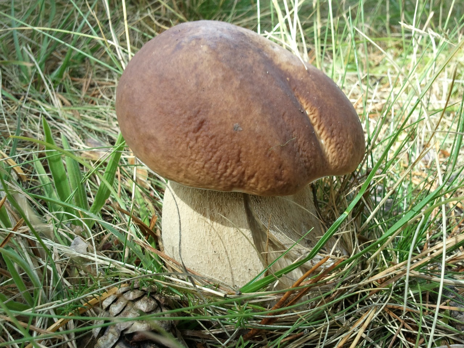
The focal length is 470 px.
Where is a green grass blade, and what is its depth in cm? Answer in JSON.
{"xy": [107, 177], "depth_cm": 25.4}
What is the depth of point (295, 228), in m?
0.230
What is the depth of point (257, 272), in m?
0.224
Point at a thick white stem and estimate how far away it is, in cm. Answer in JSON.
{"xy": [239, 232], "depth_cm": 21.8}
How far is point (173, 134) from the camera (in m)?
0.185
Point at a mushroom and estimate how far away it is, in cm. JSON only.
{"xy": [236, 146], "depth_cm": 18.5}
